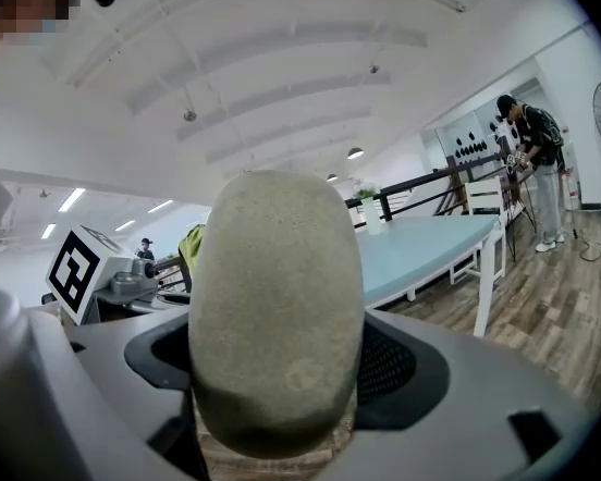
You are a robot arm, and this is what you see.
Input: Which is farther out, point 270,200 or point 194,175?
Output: point 194,175
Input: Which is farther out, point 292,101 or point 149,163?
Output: point 292,101
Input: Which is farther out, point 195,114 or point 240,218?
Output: point 195,114
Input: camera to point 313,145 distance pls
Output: 4.9 m
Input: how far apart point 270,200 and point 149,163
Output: 3.5 m
